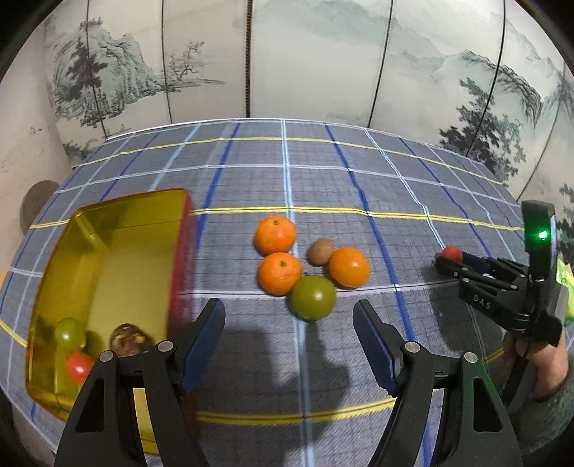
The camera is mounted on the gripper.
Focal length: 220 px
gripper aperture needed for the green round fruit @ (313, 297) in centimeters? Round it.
4
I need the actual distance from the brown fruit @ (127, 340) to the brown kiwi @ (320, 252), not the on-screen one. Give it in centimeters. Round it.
19
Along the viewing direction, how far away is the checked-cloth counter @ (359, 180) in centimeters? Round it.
32
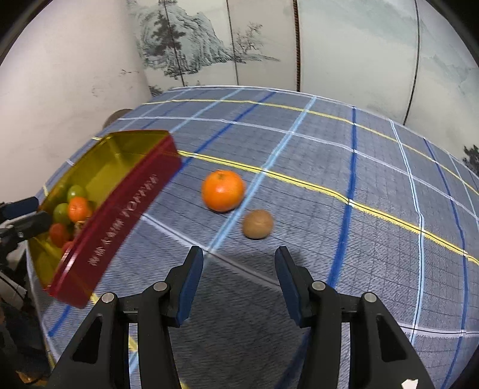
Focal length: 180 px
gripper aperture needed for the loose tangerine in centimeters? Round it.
4
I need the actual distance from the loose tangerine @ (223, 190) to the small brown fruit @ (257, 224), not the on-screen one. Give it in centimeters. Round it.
4
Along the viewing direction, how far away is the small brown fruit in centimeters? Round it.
14
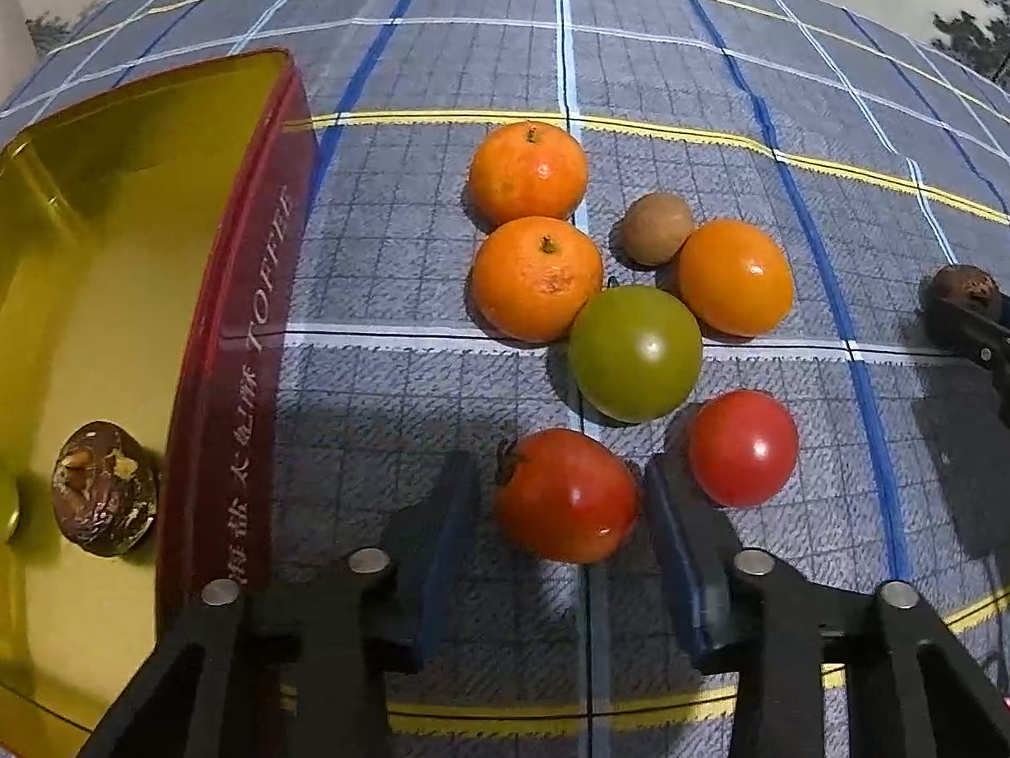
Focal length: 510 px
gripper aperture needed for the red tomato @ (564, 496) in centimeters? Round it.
3
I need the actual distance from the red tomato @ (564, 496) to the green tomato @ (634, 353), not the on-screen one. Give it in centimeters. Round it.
4
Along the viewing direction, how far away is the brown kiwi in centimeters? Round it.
16
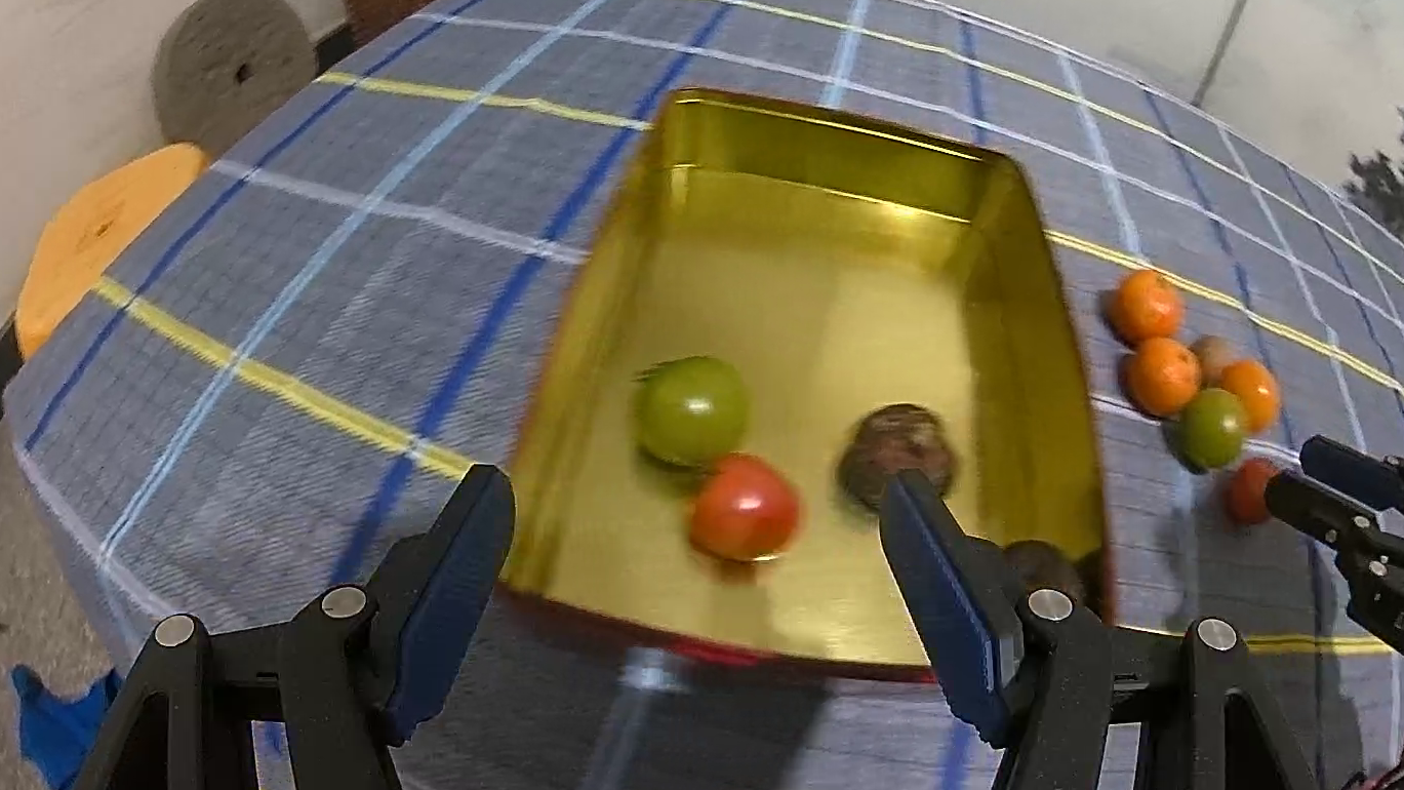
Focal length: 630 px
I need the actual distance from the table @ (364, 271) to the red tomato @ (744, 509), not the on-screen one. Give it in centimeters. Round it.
20
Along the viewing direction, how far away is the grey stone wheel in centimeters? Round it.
112
